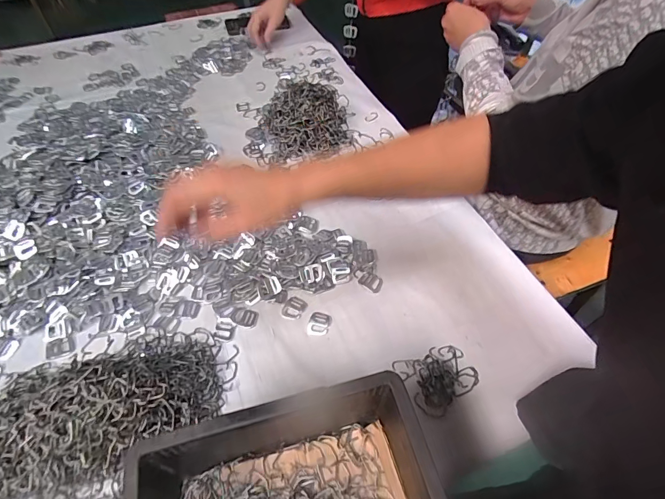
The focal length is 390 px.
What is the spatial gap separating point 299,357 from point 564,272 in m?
0.57

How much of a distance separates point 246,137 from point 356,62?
431 millimetres

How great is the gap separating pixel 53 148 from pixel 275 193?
1.736ft

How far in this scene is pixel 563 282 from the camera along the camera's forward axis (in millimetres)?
763

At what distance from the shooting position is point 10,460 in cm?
38.5

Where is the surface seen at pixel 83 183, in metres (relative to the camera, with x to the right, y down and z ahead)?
(-0.394, -0.104, 0.616)

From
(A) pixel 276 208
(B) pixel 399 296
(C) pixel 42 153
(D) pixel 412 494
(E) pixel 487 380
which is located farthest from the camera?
(C) pixel 42 153

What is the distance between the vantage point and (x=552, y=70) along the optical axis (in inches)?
17.75

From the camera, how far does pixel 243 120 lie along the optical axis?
2.645ft

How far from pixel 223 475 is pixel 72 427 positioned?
15.2 cm

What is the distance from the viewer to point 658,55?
232mm

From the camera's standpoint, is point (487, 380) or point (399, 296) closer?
point (487, 380)

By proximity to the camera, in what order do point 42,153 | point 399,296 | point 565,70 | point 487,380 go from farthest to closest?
point 42,153 → point 399,296 → point 487,380 → point 565,70

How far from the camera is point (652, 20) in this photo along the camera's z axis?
0.36 metres

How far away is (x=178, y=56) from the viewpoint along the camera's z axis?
0.94 metres

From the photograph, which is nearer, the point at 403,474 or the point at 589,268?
the point at 403,474

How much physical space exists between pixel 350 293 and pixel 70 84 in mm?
836

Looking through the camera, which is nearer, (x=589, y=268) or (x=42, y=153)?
(x=42, y=153)

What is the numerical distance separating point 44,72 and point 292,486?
105.4cm

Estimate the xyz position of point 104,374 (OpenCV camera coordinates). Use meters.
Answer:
(-0.228, 0.125, 0.390)

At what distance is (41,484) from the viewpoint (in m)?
0.39

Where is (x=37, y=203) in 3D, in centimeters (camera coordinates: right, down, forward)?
(-43.9, -6.9, 57.9)

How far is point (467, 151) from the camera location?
36.5 centimetres
